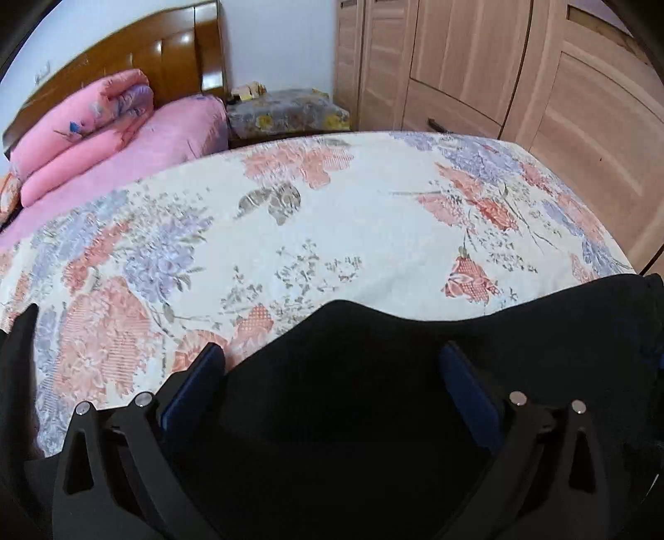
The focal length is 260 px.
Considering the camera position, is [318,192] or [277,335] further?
[318,192]

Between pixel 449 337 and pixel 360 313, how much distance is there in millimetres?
48

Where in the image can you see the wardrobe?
(477,62)

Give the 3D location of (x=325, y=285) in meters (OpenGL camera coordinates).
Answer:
(-0.003, -0.007, -0.152)

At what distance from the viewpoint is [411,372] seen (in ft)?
0.353

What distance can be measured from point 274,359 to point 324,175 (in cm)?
17.2

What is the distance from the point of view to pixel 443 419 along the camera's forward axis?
9.4 cm

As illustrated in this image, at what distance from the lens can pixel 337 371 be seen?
0.350 ft

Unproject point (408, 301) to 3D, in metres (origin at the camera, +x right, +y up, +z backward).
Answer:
(0.045, -0.016, -0.145)

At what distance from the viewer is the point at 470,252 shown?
170mm

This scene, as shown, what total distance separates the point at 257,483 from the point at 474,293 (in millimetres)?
160

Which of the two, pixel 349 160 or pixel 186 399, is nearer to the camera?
pixel 186 399

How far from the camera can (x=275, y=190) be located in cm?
20.8

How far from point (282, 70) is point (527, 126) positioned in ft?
4.295

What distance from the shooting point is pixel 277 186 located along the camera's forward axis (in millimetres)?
212

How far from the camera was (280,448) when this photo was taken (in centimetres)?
8.6

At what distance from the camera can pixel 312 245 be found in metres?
0.171

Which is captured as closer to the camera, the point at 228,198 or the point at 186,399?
the point at 186,399
